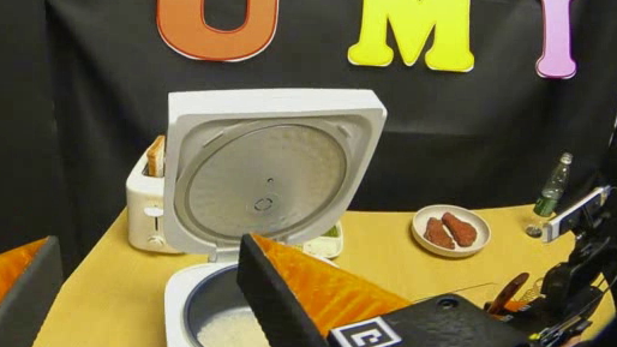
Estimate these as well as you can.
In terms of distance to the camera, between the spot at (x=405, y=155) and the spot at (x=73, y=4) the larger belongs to the spot at (x=405, y=155).
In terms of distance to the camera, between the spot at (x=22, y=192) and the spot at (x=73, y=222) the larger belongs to the spot at (x=73, y=222).
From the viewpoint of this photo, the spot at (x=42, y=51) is 663 millimeters away.
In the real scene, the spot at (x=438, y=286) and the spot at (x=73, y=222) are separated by 948 millimeters, point to point.
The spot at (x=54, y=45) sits 691 millimeters from the camera.
